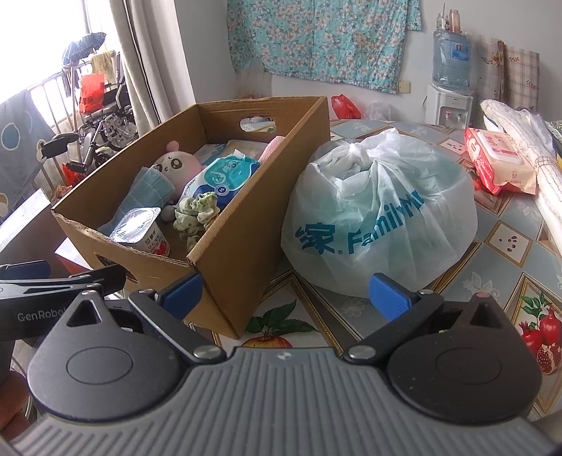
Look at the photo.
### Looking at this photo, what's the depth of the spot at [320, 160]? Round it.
Roughly 28 centimetres from the viewpoint.

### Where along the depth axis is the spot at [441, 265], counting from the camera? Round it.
Somewhere near 22 centimetres.

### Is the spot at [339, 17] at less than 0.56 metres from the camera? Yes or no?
no

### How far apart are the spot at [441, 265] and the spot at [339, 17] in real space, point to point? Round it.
They're about 182 centimetres apart.

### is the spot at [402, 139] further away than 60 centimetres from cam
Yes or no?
no

